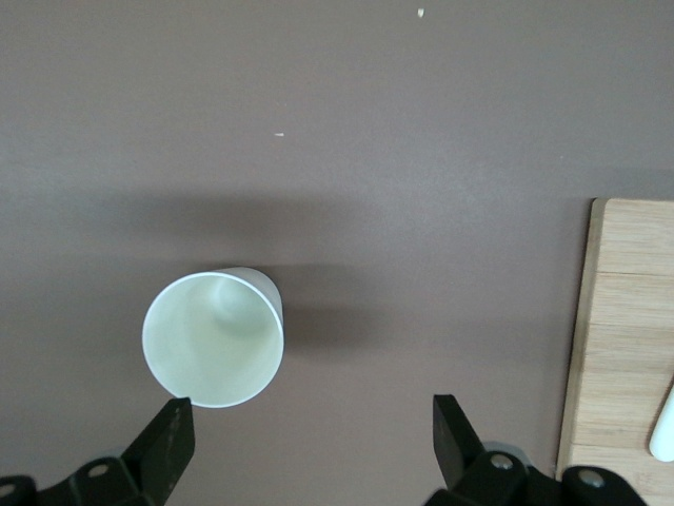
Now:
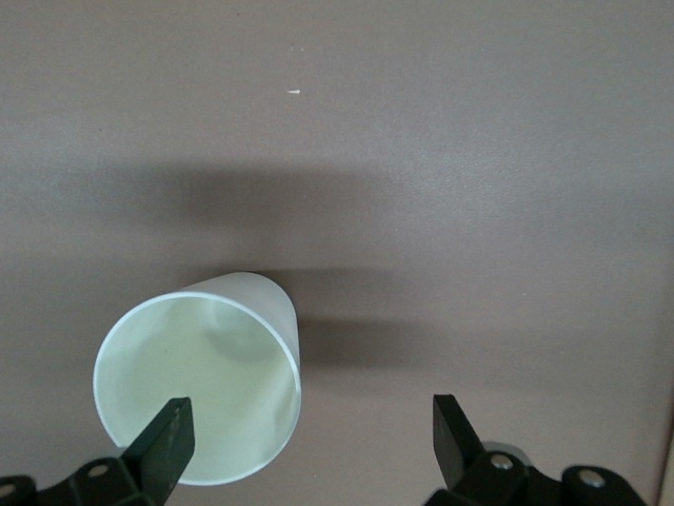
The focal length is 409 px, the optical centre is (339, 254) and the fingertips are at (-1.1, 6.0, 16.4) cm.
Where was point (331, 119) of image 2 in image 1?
[306, 154]
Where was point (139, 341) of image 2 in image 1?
[169, 313]
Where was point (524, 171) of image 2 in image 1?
[449, 191]
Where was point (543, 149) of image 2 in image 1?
[461, 175]
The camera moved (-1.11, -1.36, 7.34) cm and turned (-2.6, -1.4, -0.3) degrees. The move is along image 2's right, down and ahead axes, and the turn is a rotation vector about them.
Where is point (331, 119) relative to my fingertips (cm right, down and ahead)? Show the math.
Match in image 1: (306, 154)
Lens distortion: small, but the parallax is too slight for a reliable depth
Estimated depth ≈ 20.8 cm
Right of the camera = (x − centre x) × depth ÷ focal length = (331 − 339) × 20.8 ÷ 409 = -0.4 cm
Down from the camera = (y − centre y) × depth ÷ focal length = (119 − 254) × 20.8 ÷ 409 = -6.9 cm
From the fingertips = (right, down, depth) − fingertips = (-0.4, -6.9, 20.8) − (-1.1, 6.0, 16.4) = (0.7, -12.9, 4.4) cm
Would the fingertips close on that exact spot? no
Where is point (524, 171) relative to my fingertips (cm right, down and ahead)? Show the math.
Match in image 1: (449, 191)
Lens distortion: small
Without the rotation = (449, 191) rotated by (2.6, 1.4, 0.3) degrees = (461, 172)
Disparity in x = 461 − 524 = -63 px
Pixels from centre = 461 − 339 = 122 px
Depth = (focal length × move right − pixels from centre × move ahead) ÷ disparity = (409 × (-1.11) − 122 × 7.34) ÷ (-63) = (-453.99 − 895.48) ÷ (-63) = -1349.47 ÷ (-63) = 21.4 cm
Right of the camera = (x − centre x) × depth ÷ focal length = (524 − 339) × 21.4 ÷ 409 = 9.7 cm
Down from the camera = (y − centre y) × depth ÷ focal length = (171 − 254) × 21.4 ÷ 409 = -4.3 cm
From the fingertips = (right, down, depth) − fingertips = (9.7, -4.3, 21.4) − (-1.1, 6.0, 16.4) = (10.8, -10.3, 5.0) cm
Would the fingertips close on that exact spot? no
